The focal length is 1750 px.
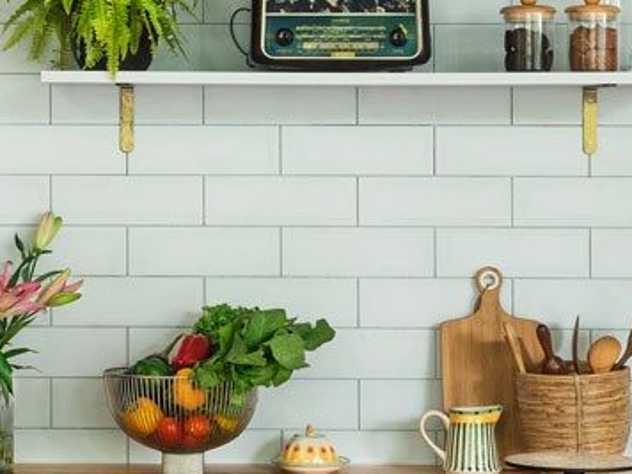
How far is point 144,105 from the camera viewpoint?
12.9 feet

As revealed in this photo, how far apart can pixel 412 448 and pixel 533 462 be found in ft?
2.88

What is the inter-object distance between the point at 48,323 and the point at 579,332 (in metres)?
1.19

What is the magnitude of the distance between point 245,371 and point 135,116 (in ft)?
2.19

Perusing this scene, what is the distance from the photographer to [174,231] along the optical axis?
12.9 feet

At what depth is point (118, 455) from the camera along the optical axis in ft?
13.0

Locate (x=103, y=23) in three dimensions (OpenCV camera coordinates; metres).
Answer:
(-0.44, -0.44, 3.59)

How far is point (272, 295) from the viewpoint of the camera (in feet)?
13.0

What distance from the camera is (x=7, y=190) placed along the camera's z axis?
12.9 feet

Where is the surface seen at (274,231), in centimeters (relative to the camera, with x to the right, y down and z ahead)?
(-9, -1, 395)

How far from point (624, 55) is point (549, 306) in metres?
0.58

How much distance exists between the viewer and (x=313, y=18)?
3734 millimetres

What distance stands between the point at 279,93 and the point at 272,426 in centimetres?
75

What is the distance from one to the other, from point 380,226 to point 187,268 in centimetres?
45

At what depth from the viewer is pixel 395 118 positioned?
3942mm

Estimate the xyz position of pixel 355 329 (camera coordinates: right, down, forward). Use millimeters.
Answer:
(90, 207, 3963)

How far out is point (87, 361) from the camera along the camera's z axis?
3.95 m

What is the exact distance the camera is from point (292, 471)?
381 cm
